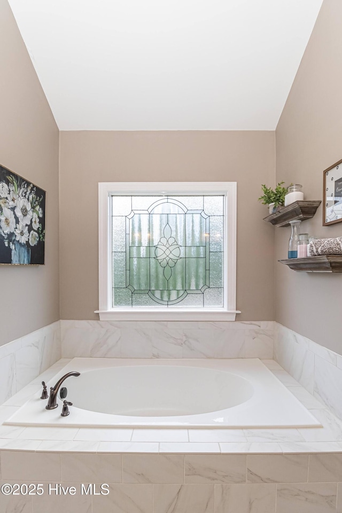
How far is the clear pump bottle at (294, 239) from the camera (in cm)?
202.9
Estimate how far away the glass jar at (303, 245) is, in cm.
181.9
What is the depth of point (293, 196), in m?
1.99
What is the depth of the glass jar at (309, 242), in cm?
183.3
